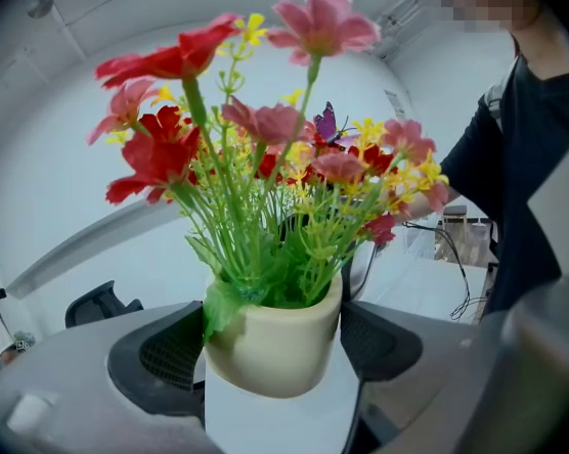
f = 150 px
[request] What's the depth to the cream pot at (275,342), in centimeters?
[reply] 6.9 cm
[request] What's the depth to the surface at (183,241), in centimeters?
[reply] 84.4 cm
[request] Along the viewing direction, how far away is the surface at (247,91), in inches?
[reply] 31.8 in
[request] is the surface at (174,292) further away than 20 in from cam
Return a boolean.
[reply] true
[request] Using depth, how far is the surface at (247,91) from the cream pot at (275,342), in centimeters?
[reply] 123.0 cm
